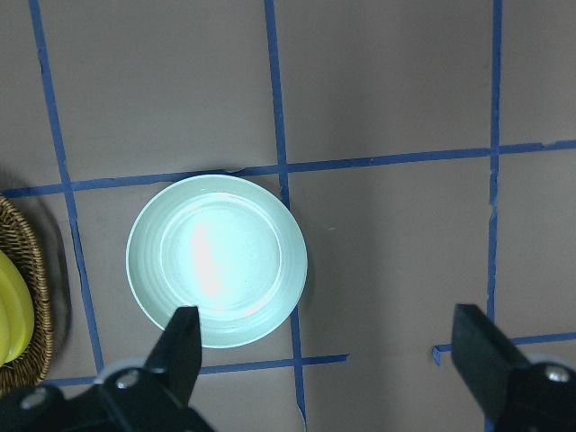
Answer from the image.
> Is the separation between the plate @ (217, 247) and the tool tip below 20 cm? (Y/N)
N
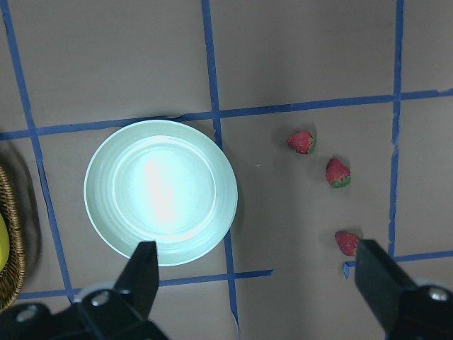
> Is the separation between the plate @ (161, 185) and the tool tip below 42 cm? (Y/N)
Y
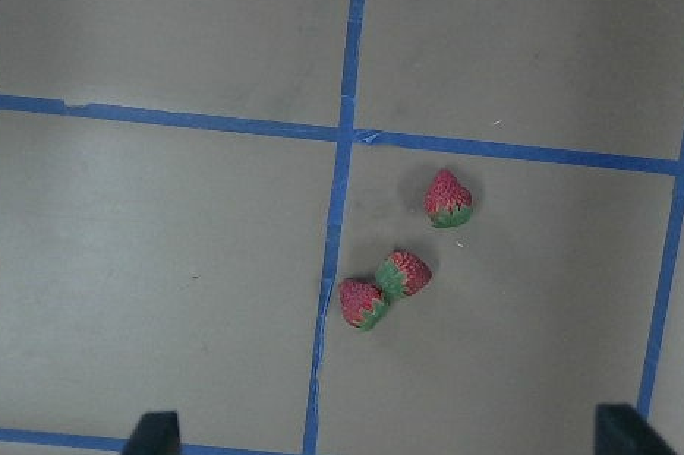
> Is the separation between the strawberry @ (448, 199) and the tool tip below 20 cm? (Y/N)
N
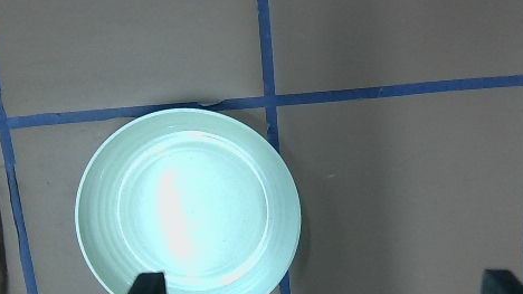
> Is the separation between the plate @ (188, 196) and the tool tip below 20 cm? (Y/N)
N
